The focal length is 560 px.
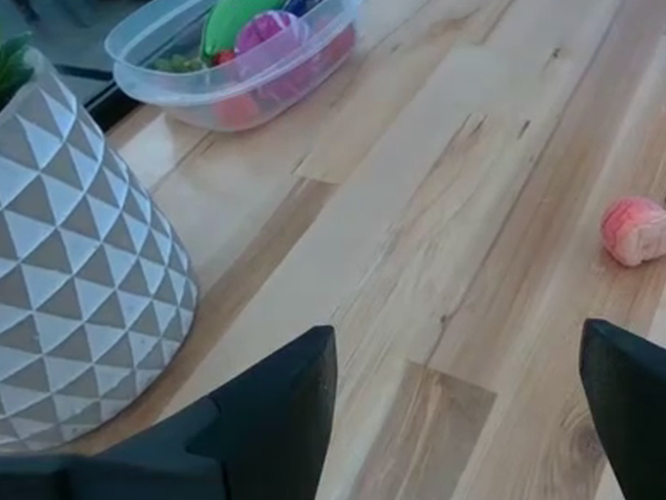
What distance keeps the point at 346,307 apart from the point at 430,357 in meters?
0.050

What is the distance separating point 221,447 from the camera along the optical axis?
0.062 m

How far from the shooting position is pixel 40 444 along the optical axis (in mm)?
250

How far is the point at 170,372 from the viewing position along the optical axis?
268 mm

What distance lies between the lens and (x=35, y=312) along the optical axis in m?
0.212

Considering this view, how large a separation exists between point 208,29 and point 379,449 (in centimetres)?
32.9

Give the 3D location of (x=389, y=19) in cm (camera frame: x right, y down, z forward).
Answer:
(4.6, -18.3, 43.8)

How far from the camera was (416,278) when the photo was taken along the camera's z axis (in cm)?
25.8

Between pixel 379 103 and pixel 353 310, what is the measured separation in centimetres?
16.4

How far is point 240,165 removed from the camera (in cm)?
36.5

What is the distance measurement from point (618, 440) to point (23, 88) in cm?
21.3

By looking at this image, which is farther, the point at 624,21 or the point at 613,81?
the point at 624,21

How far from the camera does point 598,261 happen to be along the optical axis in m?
0.230

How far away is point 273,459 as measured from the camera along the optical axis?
0.073m

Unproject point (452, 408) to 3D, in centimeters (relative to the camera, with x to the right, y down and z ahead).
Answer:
(4.7, 6.1, 21.0)

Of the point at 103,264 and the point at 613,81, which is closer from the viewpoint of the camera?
the point at 103,264

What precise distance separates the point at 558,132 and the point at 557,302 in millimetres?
113

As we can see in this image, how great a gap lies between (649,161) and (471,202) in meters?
0.090

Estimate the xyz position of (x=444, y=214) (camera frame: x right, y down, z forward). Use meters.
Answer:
(0.057, -0.018, 0.279)

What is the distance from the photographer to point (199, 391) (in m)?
0.256

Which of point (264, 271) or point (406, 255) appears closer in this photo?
point (406, 255)

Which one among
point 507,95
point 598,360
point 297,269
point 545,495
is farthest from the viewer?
point 507,95

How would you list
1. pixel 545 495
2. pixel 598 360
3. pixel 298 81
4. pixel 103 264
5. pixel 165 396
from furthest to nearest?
pixel 298 81 → pixel 165 396 → pixel 103 264 → pixel 545 495 → pixel 598 360
